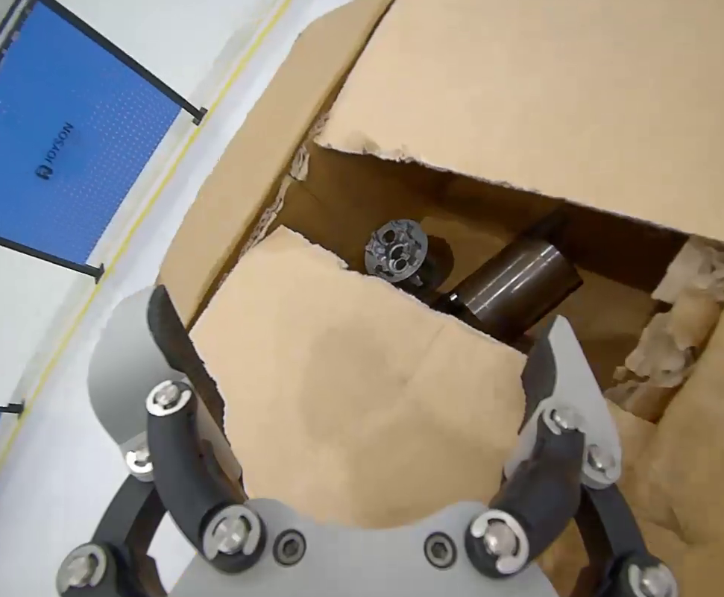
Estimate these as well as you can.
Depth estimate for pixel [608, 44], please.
148 mm

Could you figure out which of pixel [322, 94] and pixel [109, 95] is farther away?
pixel [109, 95]

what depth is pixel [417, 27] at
218 mm

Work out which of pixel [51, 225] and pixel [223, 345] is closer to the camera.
pixel [223, 345]

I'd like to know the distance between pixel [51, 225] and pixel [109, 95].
960 mm

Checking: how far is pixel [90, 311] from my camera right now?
2506 mm

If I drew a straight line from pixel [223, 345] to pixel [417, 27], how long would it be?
230 mm

